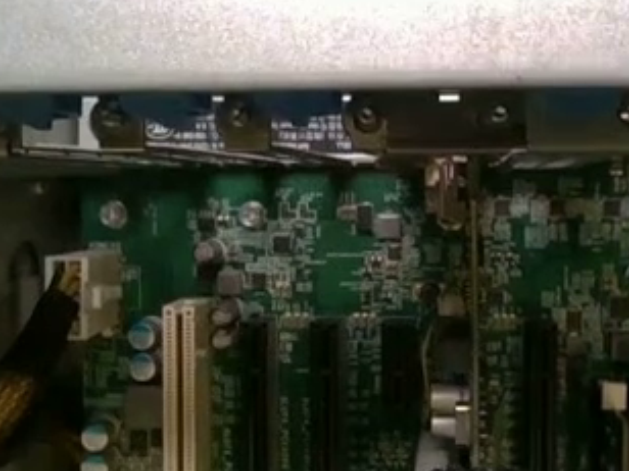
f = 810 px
i need the depth for the surface at (354, 388)
A rough figure will do. Tell me briefly. Close to 24 cm.
Tell me the distance from the camera to the surface at (150, 353). A rough figure will do. Tell me briefly. Roughly 24 cm from the viewpoint.
Say the depth of the surface at (23, 408). A rough figure will do. Tell me briefly. That's 19 cm.
How far does the camera sit from the surface at (305, 347)? A rough figure will do. Tell me briefly. Approximately 24 cm.
Does the camera see the surface at (192, 400) at a greater distance than the surface at (495, 151)? Return a boolean. True
depth of the surface at (293, 80)
A rough figure will do. Tell me briefly. Looks like 9 cm.
